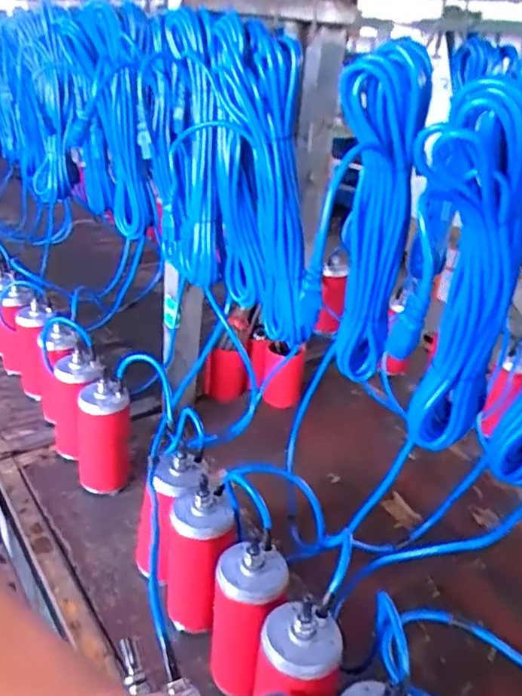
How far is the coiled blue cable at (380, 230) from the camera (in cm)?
60.7
